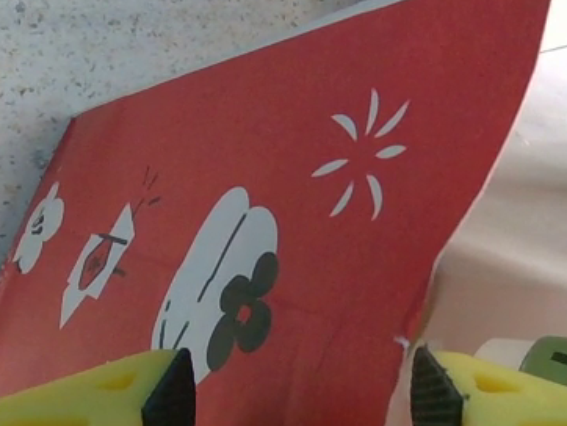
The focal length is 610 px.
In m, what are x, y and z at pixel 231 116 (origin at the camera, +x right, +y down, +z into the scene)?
(-0.012, -0.022, 0.140)

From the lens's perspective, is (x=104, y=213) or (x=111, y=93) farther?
(x=111, y=93)

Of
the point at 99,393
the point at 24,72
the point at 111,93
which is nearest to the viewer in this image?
the point at 99,393

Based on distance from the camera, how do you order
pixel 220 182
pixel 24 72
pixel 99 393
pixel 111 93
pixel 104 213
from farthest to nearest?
pixel 111 93 → pixel 24 72 → pixel 104 213 → pixel 220 182 → pixel 99 393

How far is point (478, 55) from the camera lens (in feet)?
0.271

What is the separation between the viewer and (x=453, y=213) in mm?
77

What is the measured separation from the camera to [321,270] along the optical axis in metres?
0.094

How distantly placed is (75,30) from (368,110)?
23.7cm

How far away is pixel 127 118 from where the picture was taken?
209 millimetres

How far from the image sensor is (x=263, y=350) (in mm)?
98

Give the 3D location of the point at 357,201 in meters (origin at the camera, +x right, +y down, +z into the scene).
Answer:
(0.011, -0.002, 0.093)

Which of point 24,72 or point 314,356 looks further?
point 24,72

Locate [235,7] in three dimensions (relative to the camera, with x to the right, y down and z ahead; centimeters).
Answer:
(-2.7, -11.7, 33.9)

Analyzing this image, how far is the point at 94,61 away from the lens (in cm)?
29.8

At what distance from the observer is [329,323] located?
8.8 centimetres

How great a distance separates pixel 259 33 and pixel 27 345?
219 mm

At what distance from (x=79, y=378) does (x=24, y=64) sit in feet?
0.785

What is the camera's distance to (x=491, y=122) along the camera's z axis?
0.077 meters

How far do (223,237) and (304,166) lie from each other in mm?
25

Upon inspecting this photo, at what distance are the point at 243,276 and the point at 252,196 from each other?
0.054ft

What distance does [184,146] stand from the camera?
15.7cm

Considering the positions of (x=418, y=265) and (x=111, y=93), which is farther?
(x=111, y=93)

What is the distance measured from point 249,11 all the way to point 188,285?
253 millimetres
